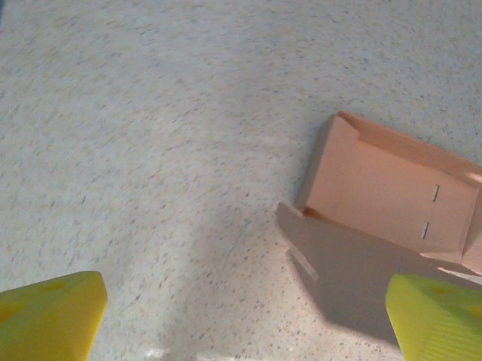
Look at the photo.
Q1. Tell me if the box at pixel x=380, y=183 is further right than the fingers.
A1. yes

Q2. How far forward is the box at pixel x=380, y=183, measured from the fingertips along where the gripper points (inches)? Roughly is fine.
A2. 9

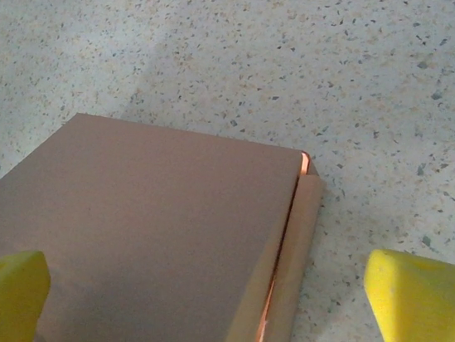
Q3. Tell me if the cardboard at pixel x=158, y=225 is further right than the fingers.
A3. no

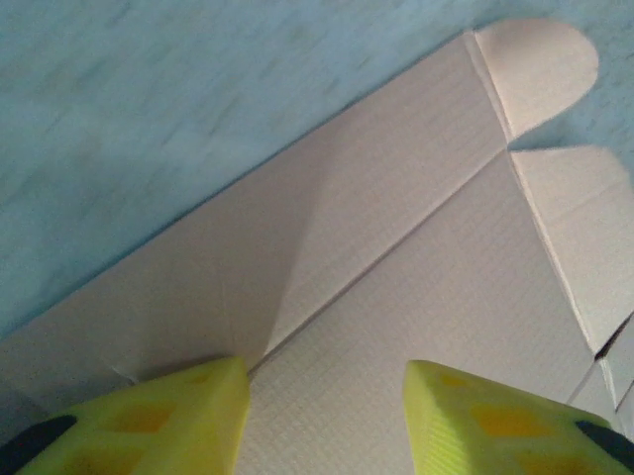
Q4. Tell me if the paper box at pixel x=394, y=239 is further right than the fingers.
A4. yes

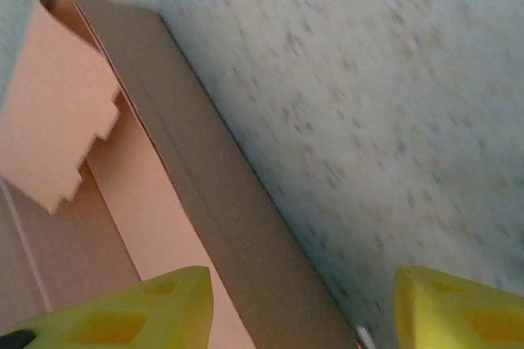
Q5. Tell me if the cardboard at pixel x=186, y=202 is further right than the fingers.
A5. no

